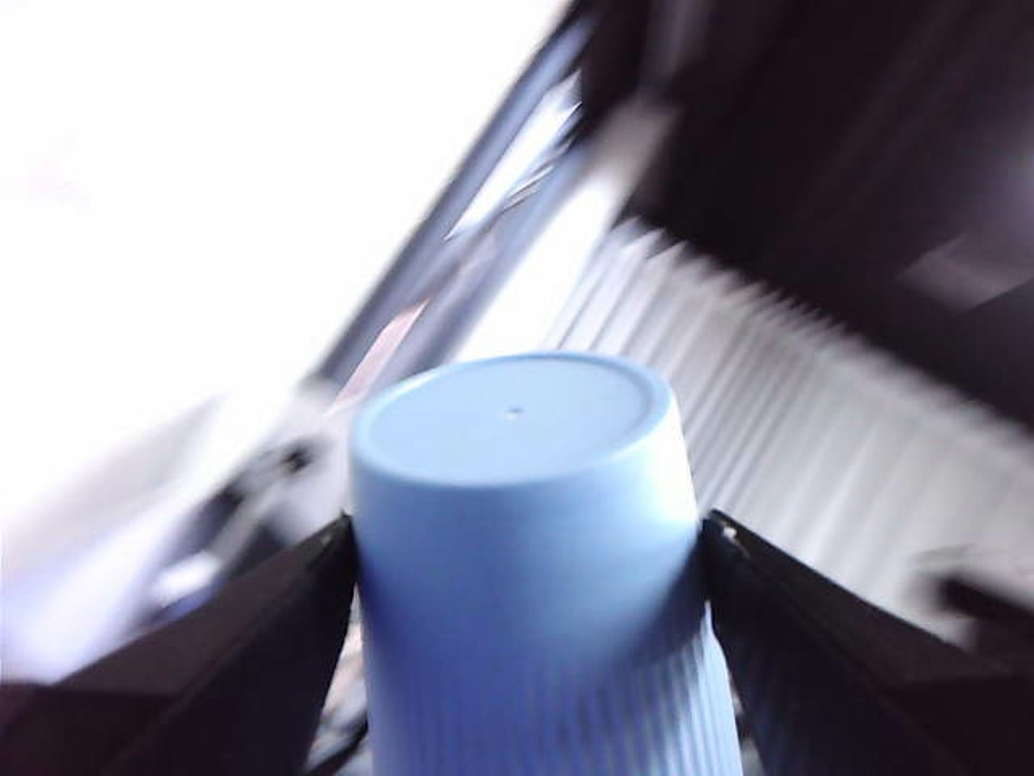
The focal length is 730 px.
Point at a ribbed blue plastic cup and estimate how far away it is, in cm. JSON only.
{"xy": [540, 642], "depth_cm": 10.5}
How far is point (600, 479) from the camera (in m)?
0.10
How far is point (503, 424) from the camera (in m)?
0.12
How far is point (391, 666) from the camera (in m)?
0.12
